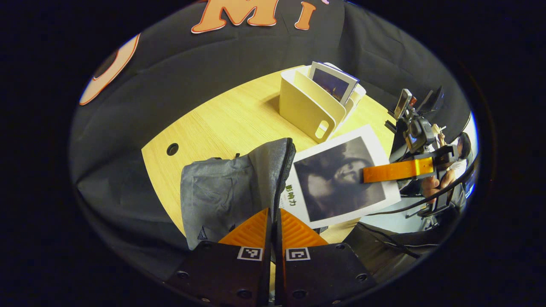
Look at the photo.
The depth at the grey schoolbag at pixel (230, 192) is 32.2 cm.
For the spot at (220, 250) versus the cream bookshelf at pixel (307, 104), closer to the camera is the spot at (220, 250).
The camera sees the spot at (245, 238) at a depth of 8.4 cm.
As for the spot at (183, 148) and the spot at (219, 101), the farther away is the spot at (219, 101).
The spot at (191, 80) appears at a camera distance of 36.7 cm.
In this photo, of the spot at (338, 82) and the spot at (198, 115), the more distant one is the spot at (198, 115).
The Euclidean distance from the cream bookshelf at pixel (307, 104) to the spot at (183, 148) measures 44.6 cm.
